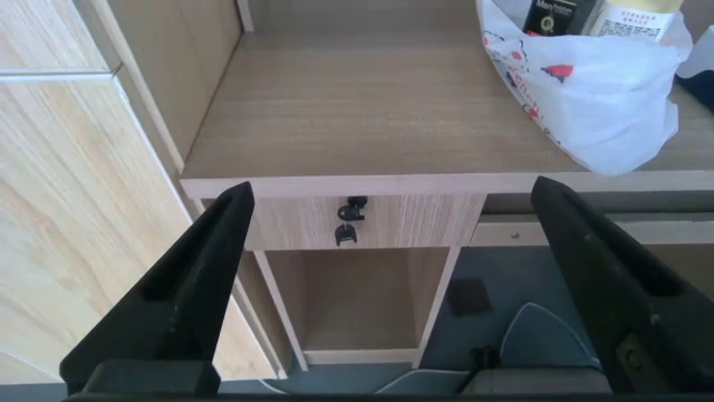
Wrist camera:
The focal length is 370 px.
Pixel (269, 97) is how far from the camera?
Approx. 44.0 cm.
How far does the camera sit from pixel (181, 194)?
Approx. 37.2 cm.
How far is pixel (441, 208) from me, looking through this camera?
Approx. 41.5 cm.
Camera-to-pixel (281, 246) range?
Approx. 46.1 cm.
